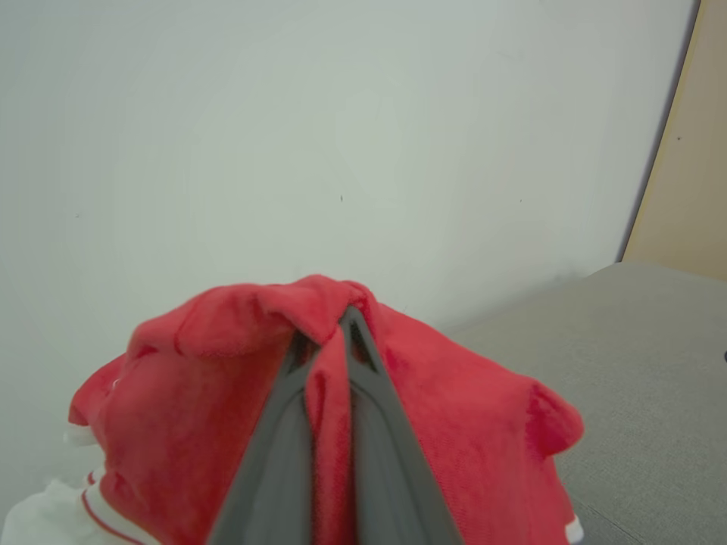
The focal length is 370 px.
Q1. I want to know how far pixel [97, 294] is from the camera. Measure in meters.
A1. 0.384 m

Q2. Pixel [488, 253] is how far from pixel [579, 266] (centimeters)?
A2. 50.8 cm

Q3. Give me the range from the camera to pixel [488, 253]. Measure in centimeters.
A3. 88.2 cm

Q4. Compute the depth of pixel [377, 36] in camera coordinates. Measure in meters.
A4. 0.524 m

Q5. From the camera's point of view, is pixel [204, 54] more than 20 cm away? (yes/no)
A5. yes

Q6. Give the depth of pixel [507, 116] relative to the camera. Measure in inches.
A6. 30.5 in

